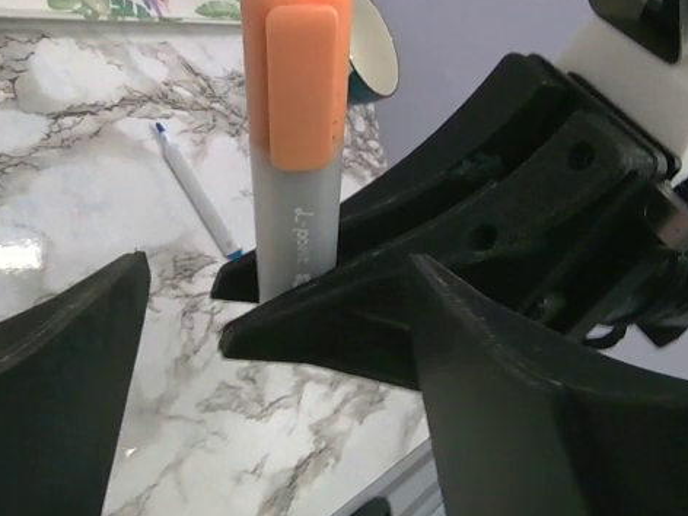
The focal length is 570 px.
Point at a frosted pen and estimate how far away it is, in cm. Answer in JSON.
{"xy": [295, 2], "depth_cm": 11.2}
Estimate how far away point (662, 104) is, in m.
0.16
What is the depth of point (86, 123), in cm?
35.0
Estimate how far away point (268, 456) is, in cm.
40.1
